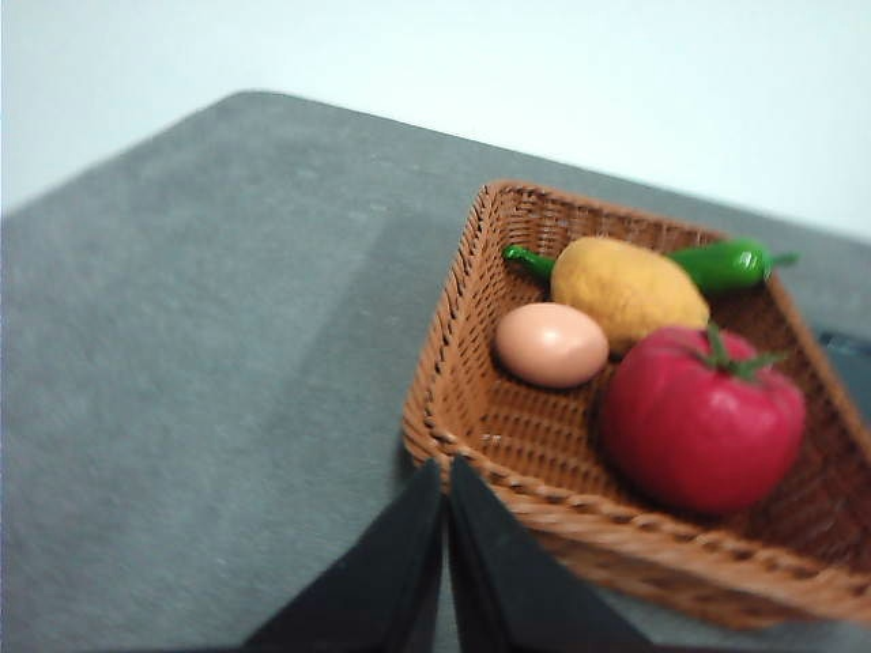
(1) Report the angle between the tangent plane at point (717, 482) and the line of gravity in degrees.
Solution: 2 deg
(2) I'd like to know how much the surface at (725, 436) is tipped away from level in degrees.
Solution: 68 deg
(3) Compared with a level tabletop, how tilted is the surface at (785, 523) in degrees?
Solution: 64 deg
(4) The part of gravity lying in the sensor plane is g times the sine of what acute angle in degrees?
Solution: 57 deg
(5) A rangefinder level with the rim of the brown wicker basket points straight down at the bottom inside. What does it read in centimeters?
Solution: 5 centimetres
